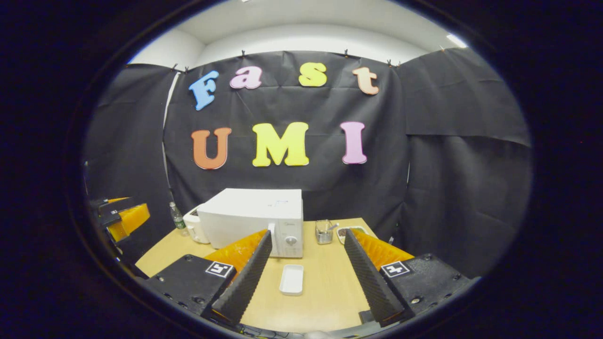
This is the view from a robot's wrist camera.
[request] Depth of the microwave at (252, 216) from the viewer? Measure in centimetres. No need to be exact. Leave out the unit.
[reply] 48
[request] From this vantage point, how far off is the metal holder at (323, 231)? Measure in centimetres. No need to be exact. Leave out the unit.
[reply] 67
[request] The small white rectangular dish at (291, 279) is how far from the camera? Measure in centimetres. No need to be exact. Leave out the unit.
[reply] 41
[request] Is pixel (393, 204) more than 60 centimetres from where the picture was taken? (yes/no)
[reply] yes
